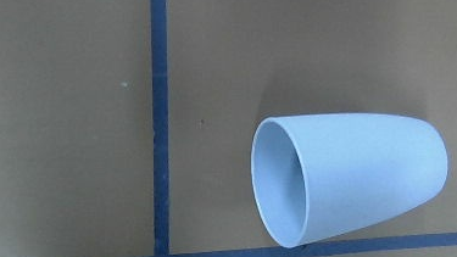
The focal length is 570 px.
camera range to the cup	30.7 cm
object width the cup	6.8 cm
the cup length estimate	11.7 cm
